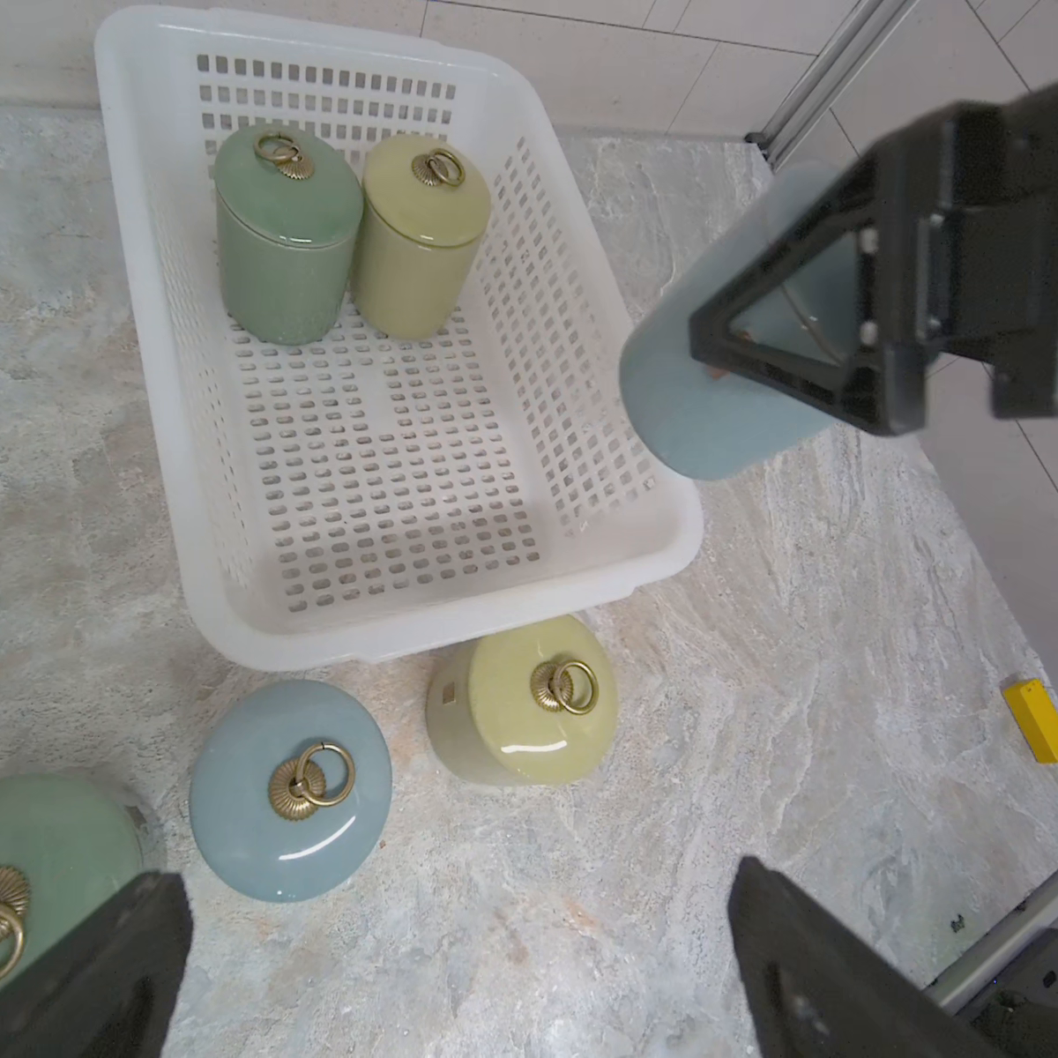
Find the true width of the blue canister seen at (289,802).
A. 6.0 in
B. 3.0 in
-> B
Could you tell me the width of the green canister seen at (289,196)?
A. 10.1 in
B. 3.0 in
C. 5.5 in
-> B
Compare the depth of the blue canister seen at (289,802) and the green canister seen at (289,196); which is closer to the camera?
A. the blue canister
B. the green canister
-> A
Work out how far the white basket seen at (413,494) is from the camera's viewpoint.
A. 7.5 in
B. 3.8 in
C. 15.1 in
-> C
